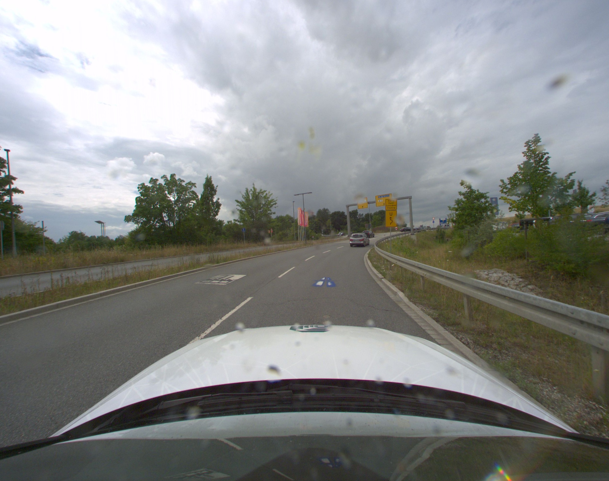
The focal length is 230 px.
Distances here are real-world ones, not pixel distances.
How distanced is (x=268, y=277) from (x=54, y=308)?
553 centimetres

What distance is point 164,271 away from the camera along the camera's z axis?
30.5 feet

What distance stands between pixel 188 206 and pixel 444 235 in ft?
151

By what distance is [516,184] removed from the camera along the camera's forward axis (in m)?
9.88

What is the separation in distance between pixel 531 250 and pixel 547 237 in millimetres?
682

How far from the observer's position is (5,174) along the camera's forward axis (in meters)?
18.0

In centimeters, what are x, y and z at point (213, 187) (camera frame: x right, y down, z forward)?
(-957, -543, 2435)

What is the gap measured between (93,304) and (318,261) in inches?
419

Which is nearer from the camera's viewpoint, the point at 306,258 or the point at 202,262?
the point at 202,262

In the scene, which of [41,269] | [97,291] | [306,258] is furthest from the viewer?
[306,258]

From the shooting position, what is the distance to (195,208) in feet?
90.8

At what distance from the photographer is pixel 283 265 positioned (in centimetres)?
1247

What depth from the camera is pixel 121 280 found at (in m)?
8.02

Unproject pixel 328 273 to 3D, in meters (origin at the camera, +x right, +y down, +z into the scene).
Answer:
(0.96, 1.35, 9.75)

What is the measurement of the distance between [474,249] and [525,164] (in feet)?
27.5

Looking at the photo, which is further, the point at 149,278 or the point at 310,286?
the point at 149,278

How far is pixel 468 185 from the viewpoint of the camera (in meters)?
18.7

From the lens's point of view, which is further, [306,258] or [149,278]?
[306,258]

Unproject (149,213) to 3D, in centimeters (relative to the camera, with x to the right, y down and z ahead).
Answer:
(-1640, -281, 2474)

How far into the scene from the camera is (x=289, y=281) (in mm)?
8080

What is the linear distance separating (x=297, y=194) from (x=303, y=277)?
2337 cm

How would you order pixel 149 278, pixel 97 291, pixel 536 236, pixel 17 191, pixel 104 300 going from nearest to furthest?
1. pixel 104 300
2. pixel 97 291
3. pixel 149 278
4. pixel 536 236
5. pixel 17 191

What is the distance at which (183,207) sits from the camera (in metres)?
24.9
